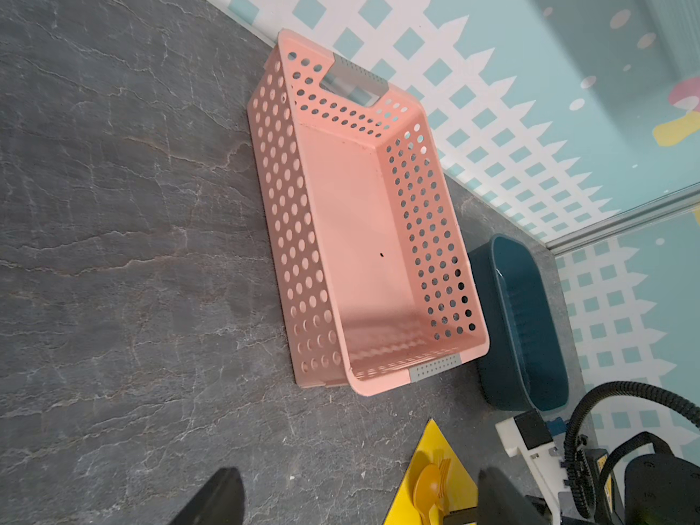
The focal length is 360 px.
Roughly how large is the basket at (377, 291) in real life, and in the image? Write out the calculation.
Real span: about 29.7 cm
Edge pixels: (336, 55), (396, 386)
Span in pixels = sqrt((396 - 336)^2 + (386 - 55)^2) = 336 px
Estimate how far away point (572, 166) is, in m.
0.684
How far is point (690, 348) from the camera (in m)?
0.704
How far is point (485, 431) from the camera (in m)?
0.487
